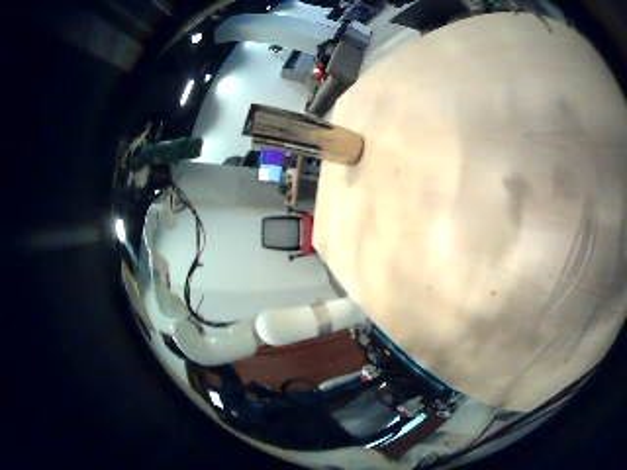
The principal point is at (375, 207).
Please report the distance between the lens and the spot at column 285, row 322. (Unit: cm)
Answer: It's about 26.9 centimetres away.
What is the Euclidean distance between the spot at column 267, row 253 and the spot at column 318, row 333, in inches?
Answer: roughly 76.2 inches
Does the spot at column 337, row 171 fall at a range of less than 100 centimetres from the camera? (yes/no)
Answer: yes
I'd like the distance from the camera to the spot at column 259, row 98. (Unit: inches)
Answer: The spot at column 259, row 98 sits about 96.5 inches away.
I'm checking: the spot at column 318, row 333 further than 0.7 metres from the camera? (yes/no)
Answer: no
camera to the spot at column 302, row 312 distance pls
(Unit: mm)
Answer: Maybe 312 millimetres.
